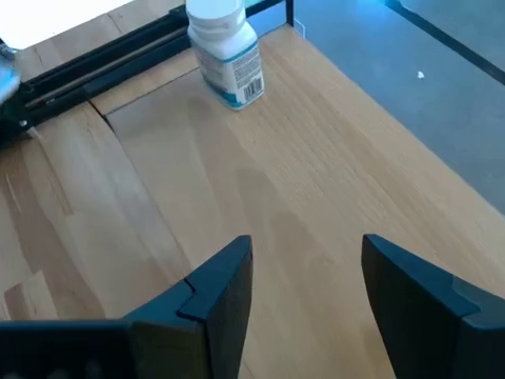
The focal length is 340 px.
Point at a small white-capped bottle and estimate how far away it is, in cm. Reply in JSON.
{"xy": [223, 36], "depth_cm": 24.2}
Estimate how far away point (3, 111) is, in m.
0.455
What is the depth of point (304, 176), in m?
0.259
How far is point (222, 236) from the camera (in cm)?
24.0
